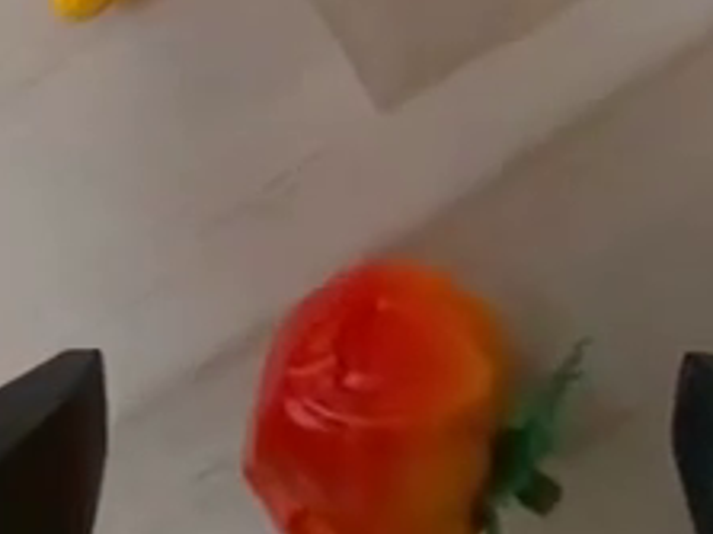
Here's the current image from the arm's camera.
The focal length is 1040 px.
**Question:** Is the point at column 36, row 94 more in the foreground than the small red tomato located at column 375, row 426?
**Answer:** No.

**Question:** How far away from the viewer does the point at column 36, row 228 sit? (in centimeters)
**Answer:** 13.2

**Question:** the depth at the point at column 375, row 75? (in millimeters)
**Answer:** 121

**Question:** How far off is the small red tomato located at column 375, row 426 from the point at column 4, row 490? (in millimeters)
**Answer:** 35

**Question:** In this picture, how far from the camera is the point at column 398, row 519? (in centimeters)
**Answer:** 10.1

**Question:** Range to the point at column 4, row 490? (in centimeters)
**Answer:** 7.8

